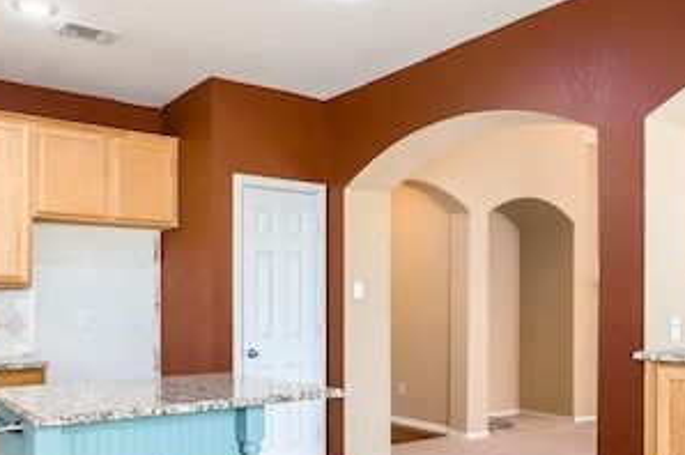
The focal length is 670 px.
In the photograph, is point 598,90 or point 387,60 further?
point 387,60

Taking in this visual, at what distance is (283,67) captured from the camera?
4.47 metres

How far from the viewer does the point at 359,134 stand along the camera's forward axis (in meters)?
4.83

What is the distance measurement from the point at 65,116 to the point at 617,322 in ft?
12.7

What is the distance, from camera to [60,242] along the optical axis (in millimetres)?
4663

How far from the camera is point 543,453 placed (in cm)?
584

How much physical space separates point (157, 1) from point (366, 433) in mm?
3157

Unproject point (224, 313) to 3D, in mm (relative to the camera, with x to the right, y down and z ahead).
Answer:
(-795, 583, 4407)

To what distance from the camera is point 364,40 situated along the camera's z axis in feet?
13.4

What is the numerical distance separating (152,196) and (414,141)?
6.10 ft

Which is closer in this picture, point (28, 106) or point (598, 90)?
point (598, 90)

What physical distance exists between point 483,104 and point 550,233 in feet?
15.0

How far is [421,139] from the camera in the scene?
4434 mm

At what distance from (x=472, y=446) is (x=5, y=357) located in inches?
160

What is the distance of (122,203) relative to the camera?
462cm

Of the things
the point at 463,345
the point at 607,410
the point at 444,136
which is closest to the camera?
the point at 607,410

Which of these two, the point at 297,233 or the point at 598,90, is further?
the point at 297,233

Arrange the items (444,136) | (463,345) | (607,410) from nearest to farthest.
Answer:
(607,410) → (444,136) → (463,345)

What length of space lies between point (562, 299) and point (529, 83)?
187 inches

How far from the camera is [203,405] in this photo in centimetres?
226

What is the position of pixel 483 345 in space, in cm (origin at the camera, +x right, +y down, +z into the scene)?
(141, 121, 678)

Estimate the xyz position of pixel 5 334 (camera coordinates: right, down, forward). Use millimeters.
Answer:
(-2279, 723, 4351)

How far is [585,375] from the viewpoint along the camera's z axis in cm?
771
